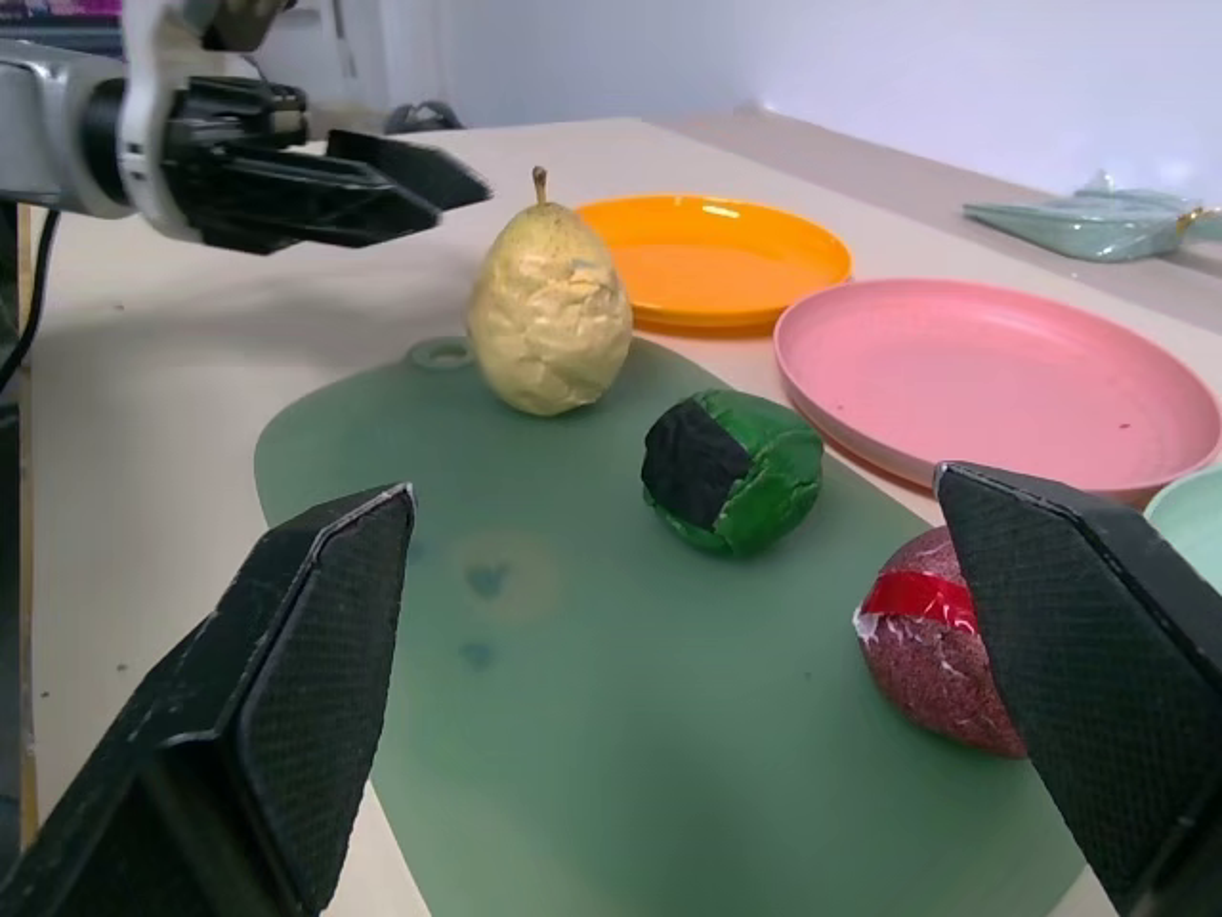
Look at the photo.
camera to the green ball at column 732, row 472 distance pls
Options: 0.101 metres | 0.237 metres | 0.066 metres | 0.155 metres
0.237 metres
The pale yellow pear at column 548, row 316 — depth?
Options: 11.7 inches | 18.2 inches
11.7 inches
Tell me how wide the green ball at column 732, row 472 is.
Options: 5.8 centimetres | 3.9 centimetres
5.8 centimetres
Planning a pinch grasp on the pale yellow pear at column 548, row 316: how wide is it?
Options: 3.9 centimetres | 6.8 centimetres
6.8 centimetres
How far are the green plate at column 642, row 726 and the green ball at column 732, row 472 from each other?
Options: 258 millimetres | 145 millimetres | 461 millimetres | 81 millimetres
81 millimetres
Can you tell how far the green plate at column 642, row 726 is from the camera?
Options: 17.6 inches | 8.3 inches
8.3 inches
